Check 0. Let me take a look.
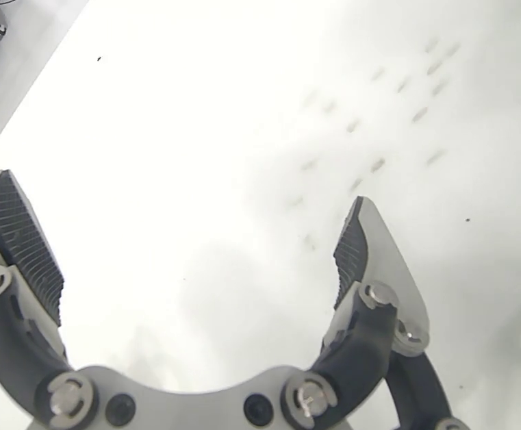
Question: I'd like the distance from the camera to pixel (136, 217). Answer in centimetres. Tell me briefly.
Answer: Roughly 22.2 cm from the viewpoint.

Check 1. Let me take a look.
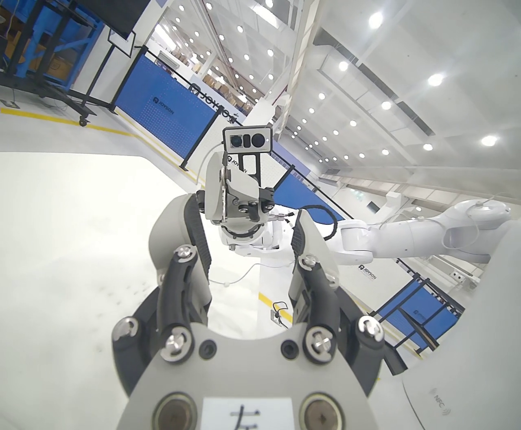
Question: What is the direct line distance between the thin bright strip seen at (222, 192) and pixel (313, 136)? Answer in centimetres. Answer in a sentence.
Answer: My estimate is 710.7 cm.

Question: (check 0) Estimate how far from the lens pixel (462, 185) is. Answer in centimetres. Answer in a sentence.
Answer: Its depth is about 15.6 cm.

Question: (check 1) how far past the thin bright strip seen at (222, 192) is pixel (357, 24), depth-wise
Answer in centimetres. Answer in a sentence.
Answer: Pixel (357, 24) is 273.3 cm farther back.

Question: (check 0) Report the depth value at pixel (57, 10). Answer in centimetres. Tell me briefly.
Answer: About 184.7 cm from the camera.

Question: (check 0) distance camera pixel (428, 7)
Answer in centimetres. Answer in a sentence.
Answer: That's 17.4 cm.

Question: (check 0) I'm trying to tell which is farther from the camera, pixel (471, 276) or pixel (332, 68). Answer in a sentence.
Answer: Pixel (332, 68) is more distant.

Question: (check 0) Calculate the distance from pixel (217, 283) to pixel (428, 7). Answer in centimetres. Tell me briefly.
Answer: Straight line: 18.5 cm.

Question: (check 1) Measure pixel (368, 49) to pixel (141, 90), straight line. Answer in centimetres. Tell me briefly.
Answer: Roughly 387.0 cm in a straight line.

